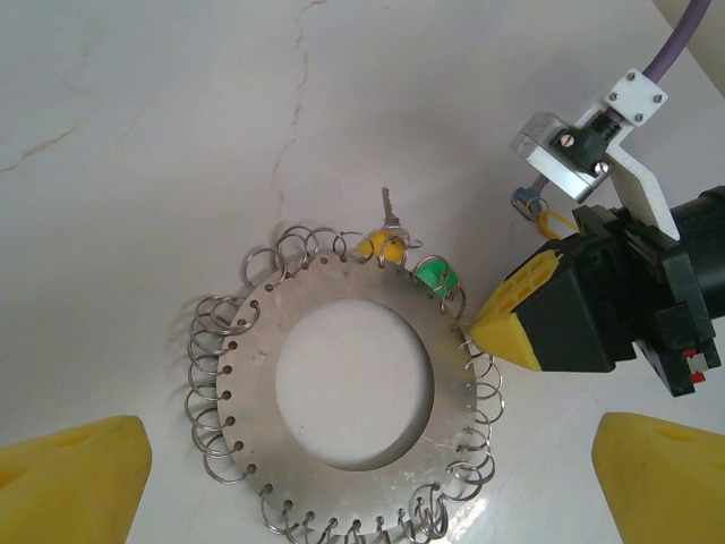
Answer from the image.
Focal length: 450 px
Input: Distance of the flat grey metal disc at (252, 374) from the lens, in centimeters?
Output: 21.0 centimeters
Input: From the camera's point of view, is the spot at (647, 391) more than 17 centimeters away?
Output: yep
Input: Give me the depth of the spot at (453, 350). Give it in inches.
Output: 9.9 inches
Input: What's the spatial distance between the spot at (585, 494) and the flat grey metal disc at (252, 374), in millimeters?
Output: 212 millimeters
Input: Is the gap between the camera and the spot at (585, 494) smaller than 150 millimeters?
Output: nope
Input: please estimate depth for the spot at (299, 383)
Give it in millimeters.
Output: 221 millimeters
